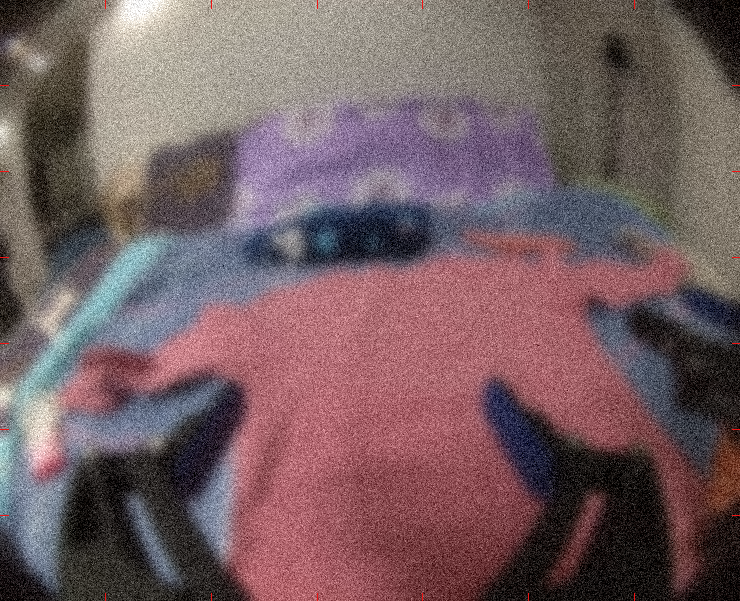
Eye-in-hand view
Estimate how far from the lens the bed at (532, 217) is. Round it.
About 74 cm.
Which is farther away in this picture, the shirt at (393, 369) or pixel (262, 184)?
That's pixel (262, 184).
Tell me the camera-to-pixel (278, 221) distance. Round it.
Depth: 98 cm.
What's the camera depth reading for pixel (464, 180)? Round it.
Around 105 cm.
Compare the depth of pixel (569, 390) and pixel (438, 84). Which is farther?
I'd go with pixel (438, 84).
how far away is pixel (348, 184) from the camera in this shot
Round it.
Pixel (348, 184) sits about 104 cm away.
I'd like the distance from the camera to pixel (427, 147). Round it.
It's 104 cm away.
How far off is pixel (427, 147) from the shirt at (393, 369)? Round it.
107 cm or so.
